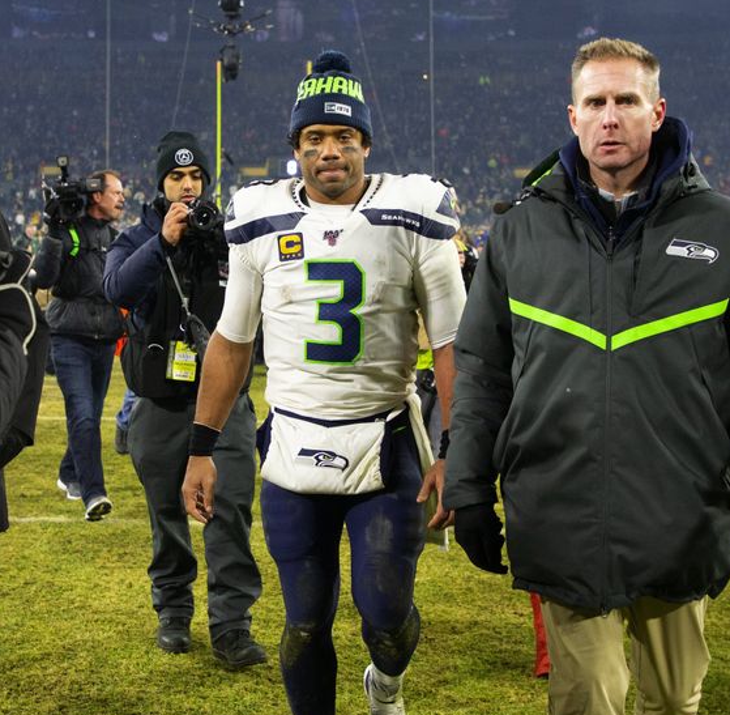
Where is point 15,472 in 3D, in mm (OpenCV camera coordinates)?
(-2453, 805, 7923)

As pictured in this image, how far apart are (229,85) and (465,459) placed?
4690 centimetres

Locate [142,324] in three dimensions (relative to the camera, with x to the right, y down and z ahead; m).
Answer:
(-0.93, -0.14, 4.72)

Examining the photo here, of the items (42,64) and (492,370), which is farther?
(42,64)

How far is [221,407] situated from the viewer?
361 centimetres

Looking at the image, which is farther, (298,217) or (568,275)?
(298,217)

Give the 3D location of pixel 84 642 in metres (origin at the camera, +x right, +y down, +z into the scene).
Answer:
(-1.15, 1.16, 4.65)

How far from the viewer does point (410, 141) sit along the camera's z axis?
1787 inches

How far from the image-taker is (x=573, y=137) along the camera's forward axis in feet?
9.22

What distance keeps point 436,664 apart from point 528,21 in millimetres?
51718

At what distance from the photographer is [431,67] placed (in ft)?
143

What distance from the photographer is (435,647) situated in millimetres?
4602

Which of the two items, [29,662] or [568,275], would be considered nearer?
[568,275]

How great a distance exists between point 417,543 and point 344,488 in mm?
280

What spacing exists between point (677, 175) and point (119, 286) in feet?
8.88

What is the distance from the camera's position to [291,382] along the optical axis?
3.37 m

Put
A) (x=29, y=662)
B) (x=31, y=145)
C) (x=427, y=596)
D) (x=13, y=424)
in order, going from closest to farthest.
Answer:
(x=13, y=424) < (x=29, y=662) < (x=427, y=596) < (x=31, y=145)

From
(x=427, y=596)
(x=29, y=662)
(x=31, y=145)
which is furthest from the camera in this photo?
(x=31, y=145)

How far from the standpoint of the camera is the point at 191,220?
4592mm

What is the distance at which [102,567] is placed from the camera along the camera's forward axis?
18.7 feet

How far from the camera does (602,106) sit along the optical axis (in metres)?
2.71

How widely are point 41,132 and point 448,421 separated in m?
44.8

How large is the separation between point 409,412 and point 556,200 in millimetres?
943
